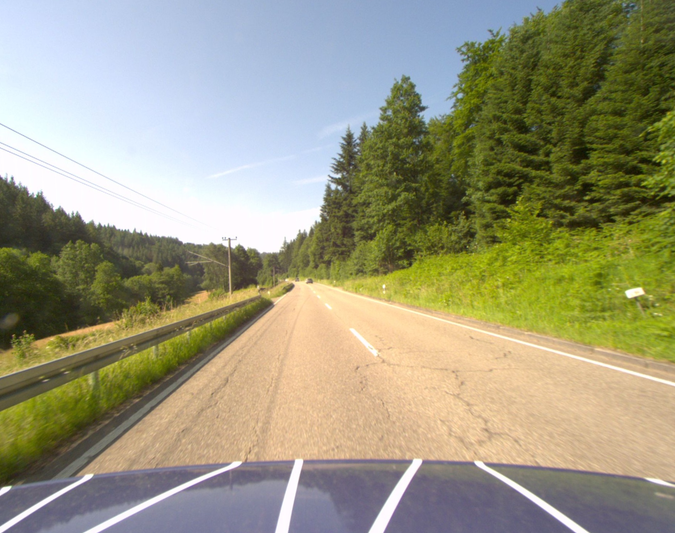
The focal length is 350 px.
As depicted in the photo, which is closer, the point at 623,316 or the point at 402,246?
the point at 623,316

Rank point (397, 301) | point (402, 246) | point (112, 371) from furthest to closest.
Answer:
point (402, 246) → point (397, 301) → point (112, 371)

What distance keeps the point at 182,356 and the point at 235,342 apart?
2.76 meters

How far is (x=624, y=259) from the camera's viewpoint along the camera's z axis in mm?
10729

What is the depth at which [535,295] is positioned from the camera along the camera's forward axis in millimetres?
11750

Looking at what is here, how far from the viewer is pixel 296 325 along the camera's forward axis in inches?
503

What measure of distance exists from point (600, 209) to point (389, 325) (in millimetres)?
18488

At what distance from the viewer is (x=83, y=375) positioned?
13.4 feet

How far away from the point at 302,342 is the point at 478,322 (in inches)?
226

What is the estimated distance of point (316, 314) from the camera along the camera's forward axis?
16.9 meters

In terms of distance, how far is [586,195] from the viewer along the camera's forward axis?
26.4m

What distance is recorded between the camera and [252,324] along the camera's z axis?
1353cm

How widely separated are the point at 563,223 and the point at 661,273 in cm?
1931

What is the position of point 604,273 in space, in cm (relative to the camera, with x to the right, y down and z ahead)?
(688, 21, 1004)

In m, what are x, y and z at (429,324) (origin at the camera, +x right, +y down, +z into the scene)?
(3.11, 2.06, 12.60)

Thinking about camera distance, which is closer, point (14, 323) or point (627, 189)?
point (627, 189)

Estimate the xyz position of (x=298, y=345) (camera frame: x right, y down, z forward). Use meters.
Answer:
(-1.07, 2.05, 8.90)

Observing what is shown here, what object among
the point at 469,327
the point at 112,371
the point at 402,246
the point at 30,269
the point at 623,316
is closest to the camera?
the point at 112,371

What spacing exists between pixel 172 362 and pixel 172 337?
1005 millimetres

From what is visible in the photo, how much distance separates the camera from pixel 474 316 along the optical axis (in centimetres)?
1206

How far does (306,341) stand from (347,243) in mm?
62306

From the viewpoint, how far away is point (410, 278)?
81.5ft

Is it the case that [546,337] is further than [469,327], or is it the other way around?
[469,327]
